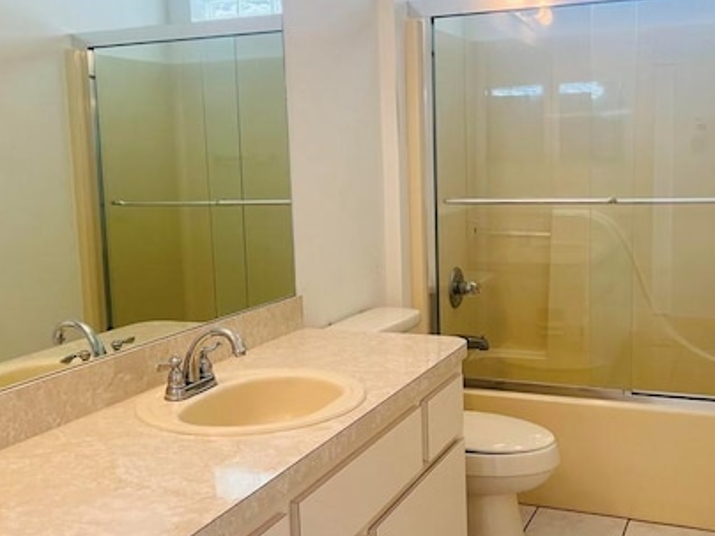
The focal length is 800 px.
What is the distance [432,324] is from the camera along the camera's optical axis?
10.5 feet

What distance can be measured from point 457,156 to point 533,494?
4.58ft

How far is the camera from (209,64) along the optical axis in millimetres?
2128

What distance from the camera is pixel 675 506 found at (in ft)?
9.04

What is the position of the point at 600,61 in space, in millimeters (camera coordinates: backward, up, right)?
(-3250, 858, 1008)

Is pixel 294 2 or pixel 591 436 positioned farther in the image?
pixel 591 436

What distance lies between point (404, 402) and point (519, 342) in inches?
72.2

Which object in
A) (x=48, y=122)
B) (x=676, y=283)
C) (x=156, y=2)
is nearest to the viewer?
(x=48, y=122)

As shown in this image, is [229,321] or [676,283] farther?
[676,283]

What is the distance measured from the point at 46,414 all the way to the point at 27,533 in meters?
0.46

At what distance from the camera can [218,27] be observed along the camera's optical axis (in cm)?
214

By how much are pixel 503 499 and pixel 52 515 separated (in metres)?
1.62

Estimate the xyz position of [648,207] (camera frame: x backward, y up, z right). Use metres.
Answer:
(-3.32, 0.25, 1.23)

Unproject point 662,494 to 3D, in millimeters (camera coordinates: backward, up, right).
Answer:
(-2769, -801, 1080)

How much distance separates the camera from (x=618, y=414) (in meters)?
2.82

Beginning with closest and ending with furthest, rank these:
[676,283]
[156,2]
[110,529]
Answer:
[110,529] < [156,2] < [676,283]

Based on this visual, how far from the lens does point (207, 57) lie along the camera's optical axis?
2.12 m

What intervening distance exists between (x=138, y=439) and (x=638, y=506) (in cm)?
202

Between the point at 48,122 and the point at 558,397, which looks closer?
the point at 48,122

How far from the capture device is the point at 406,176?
303cm

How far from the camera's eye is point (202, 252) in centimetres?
210

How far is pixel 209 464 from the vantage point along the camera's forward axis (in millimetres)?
1332

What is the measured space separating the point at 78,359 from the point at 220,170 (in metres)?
0.72
